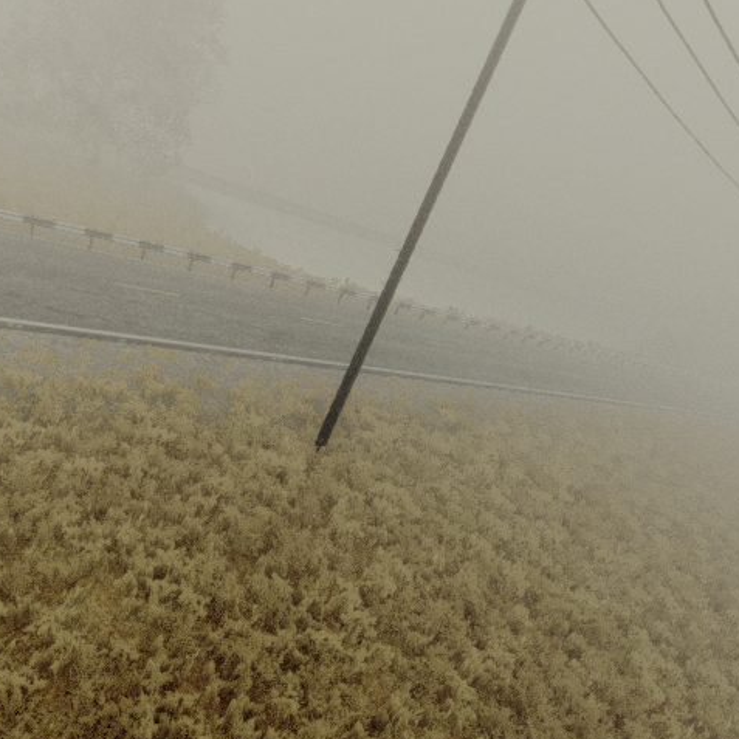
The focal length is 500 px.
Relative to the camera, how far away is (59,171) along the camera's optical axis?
87.0ft

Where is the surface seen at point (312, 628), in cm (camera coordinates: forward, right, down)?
(800, -94, 404)

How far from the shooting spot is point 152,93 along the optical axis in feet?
107

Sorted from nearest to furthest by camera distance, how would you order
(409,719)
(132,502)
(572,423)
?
1. (409,719)
2. (132,502)
3. (572,423)

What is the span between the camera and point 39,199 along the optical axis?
22085 millimetres

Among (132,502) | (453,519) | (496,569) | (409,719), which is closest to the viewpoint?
(409,719)

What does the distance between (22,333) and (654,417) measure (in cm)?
2949

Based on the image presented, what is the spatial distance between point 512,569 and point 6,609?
915cm

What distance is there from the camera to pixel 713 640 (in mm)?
12287

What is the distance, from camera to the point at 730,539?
1769cm

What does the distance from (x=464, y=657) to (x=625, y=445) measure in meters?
16.8

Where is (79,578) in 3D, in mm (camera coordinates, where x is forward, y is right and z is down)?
(7053, -4230, 3026)

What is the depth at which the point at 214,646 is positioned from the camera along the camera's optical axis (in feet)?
23.1

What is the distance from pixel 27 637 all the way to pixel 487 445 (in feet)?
43.5

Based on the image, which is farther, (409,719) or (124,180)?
(124,180)

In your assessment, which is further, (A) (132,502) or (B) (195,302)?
(B) (195,302)

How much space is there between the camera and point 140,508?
335 inches

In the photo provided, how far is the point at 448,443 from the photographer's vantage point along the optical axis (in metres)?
15.5

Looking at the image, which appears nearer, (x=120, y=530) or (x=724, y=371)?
(x=120, y=530)

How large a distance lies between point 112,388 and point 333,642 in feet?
22.5

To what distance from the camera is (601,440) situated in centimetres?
2267
